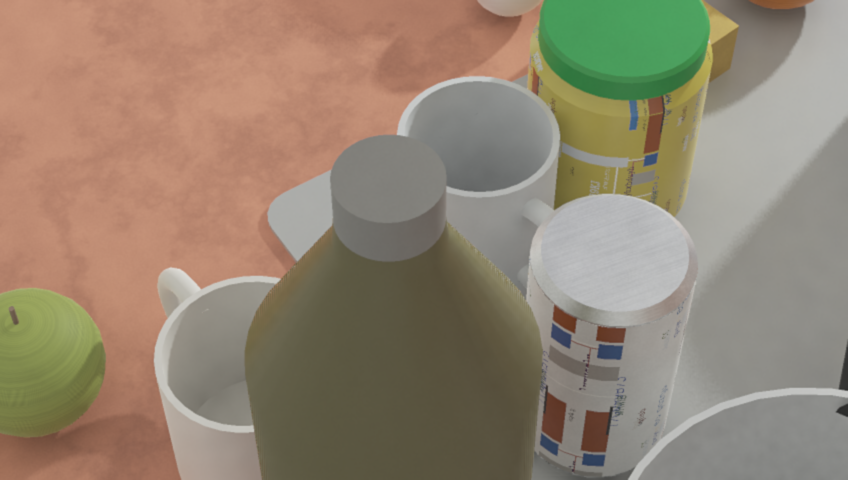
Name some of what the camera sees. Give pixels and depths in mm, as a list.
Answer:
- can [608, 329]: 625 mm

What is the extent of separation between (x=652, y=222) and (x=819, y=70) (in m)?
0.266

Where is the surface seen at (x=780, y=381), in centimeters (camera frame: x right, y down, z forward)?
(16.3, 6.5, 74.8)

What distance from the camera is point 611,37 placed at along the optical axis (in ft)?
2.373

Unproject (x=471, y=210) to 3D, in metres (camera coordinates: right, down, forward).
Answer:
(0.021, -0.013, 0.713)

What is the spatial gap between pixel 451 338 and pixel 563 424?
255 mm

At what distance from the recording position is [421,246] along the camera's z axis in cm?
42.2

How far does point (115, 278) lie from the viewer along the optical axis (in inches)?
31.07

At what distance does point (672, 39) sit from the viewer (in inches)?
28.44

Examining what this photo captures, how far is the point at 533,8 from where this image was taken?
2.916 ft

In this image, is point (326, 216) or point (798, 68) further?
point (798, 68)

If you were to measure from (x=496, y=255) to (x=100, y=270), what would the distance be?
19.7 cm

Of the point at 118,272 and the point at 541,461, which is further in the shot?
the point at 118,272

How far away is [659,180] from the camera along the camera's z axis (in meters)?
0.762

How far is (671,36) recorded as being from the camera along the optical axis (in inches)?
28.48

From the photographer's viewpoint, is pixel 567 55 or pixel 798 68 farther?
pixel 798 68

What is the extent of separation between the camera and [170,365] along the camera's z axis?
0.687m

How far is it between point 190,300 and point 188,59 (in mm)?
234
